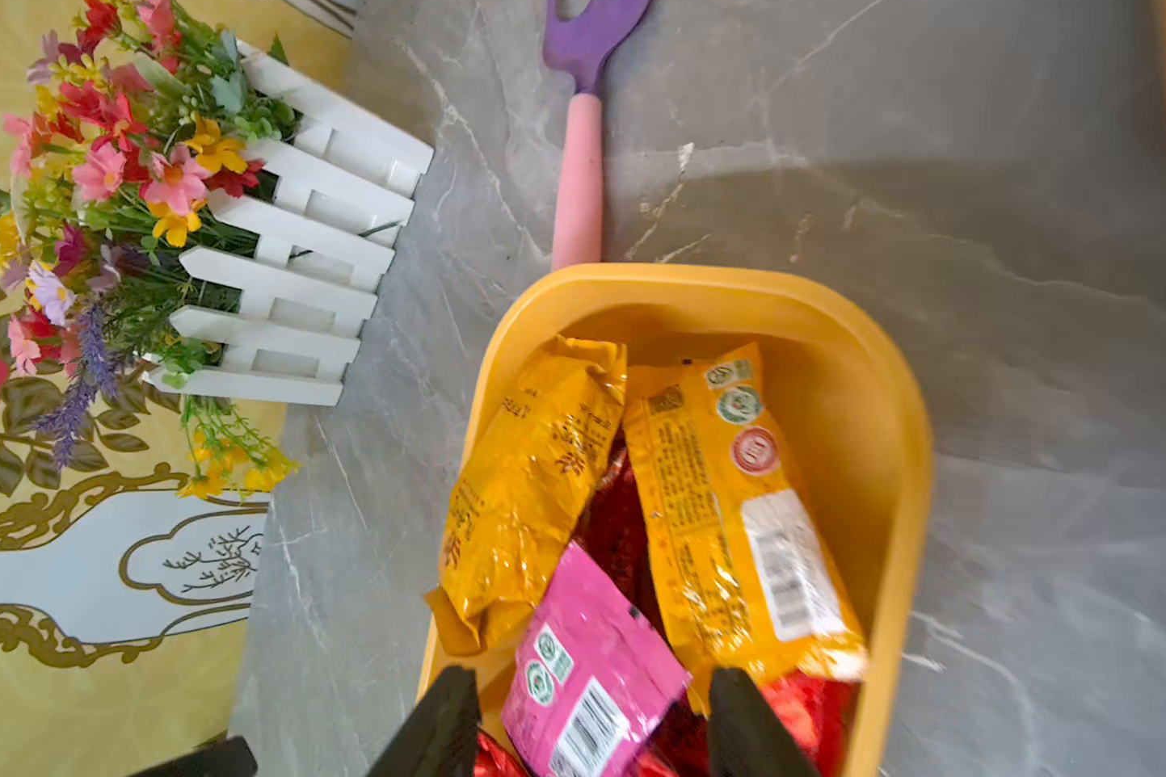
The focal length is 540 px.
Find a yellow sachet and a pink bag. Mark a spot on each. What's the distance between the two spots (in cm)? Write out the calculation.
Yellow sachet: pixel (751, 596), depth ≈ 16.1 cm
Pink bag: pixel (600, 680), depth ≈ 17.0 cm
Difference in the image plane ≈ 5.2 cm
Depth difference = 17.0 - 16.1 = 0.9 cm
Total distance = √(difference in the image plane² + depth difference²) = √(5.2² + 0.9²) = 5.3 cm
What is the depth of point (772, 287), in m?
0.153
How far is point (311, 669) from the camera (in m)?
0.405
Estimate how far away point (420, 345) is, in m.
0.367
